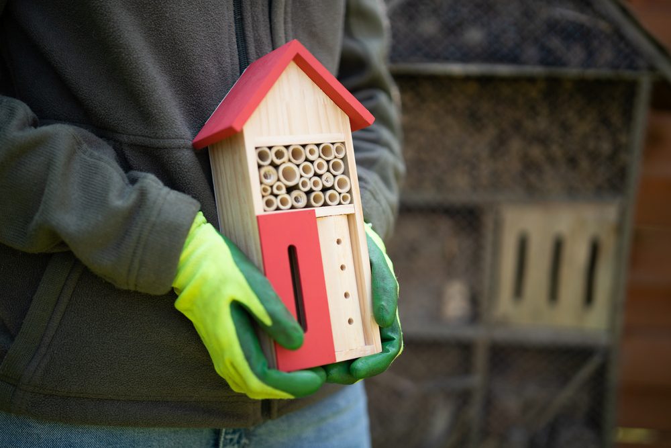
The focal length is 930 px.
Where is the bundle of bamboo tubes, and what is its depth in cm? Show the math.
Location: (303, 176)
Endpoints: (258, 176), (348, 175)
Size in pixels = sqrt((348 - 258)^2 + (176 - 175)^2) = 90 px
Actual size ≈ 7.9 cm
Distance from the camera = focal length * actual size / size in pixels = 930 * 7.9 / 90 = 81.6 cm
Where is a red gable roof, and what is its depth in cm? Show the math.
Location: (263, 84)
Endpoints: (193, 139), (337, 80)
Size in pixels = sqrt((337 - 193)^2 + (139 - 80)^2) = 156 px
Actual size ≈ 13.6 cm
Distance from the camera = focal length * actual size / size in pixels = 930 * 13.6 / 156 = 81.1 cm
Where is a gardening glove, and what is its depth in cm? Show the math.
Location: (230, 311)
Endpoints: (188, 232), (288, 397)
Size in pixels = sqrt((288 - 188)^2 + (397 - 232)^2) = 193 px
Actual size ≈ 16.1 cm
Distance from the camera = focal length * actual size / size in pixels = 930 * 16.1 / 193 = 77.6 cm
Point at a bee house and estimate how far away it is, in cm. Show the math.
Location: (298, 199)
Endpoints: (263, 56), (335, 360)
Size in pixels = sqrt((335 - 263)^2 + (360 - 56)^2) = 312 px
Actual size ≈ 27.5 cm
Distance from the camera = focal length * actual size / size in pixels = 930 * 27.5 / 312 = 82.0 cm
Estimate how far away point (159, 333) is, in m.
0.829
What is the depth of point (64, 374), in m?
0.812
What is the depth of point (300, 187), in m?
0.818
